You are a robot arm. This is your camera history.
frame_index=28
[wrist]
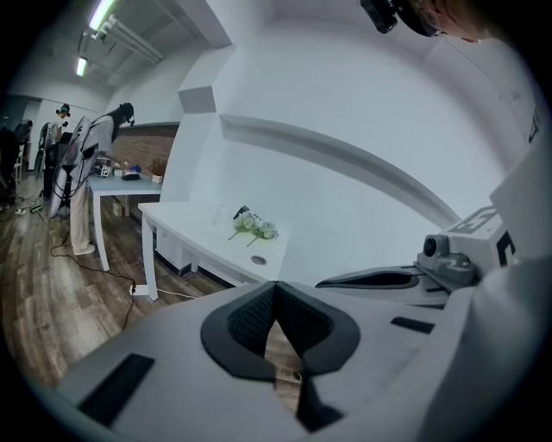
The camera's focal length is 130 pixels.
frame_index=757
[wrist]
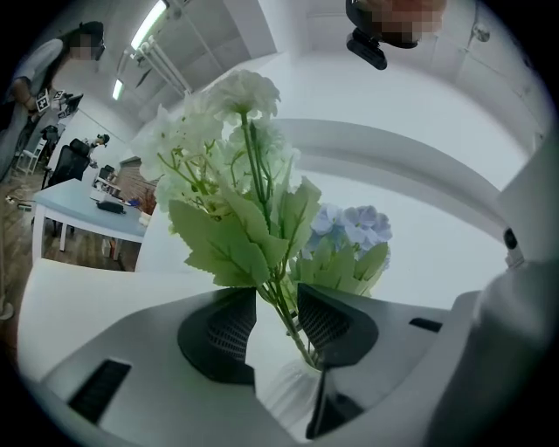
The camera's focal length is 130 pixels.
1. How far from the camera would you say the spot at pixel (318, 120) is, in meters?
around 0.436 meters
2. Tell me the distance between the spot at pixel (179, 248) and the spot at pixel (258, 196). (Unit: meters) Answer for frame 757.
around 0.467 meters
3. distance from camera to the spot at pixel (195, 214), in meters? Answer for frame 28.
around 0.696 meters
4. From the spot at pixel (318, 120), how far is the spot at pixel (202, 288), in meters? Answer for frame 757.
around 0.726 meters
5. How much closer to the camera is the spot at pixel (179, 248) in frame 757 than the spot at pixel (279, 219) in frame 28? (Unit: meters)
0.578 meters
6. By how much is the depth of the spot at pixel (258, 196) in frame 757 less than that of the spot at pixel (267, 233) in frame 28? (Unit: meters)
0.639 meters
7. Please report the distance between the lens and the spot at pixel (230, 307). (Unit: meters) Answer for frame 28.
around 0.063 meters
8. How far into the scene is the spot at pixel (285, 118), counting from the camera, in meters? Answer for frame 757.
around 0.479 meters
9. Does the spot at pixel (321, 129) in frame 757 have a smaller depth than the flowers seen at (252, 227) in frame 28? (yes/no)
yes
